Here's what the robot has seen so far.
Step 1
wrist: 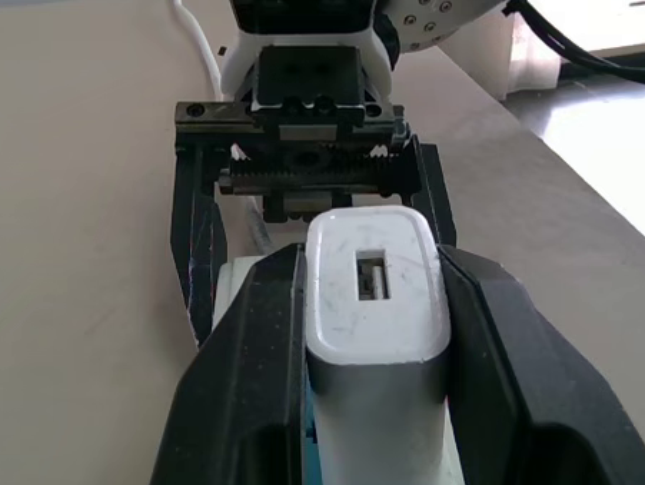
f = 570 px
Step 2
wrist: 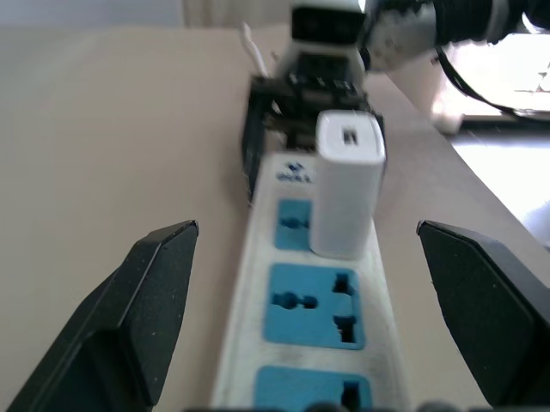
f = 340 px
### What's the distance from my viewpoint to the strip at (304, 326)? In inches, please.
4.2 in.

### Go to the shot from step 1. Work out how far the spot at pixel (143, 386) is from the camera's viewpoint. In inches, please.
7.5 in.

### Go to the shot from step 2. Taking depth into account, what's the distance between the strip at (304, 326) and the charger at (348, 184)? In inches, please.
1.9 in.

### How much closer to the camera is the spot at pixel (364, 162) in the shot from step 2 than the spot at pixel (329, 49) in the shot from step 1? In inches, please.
2.8 in.

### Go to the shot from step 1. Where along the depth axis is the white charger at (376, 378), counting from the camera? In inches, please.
3.3 in.

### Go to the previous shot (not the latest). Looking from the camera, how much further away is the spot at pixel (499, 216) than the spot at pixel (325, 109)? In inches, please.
2.2 in.

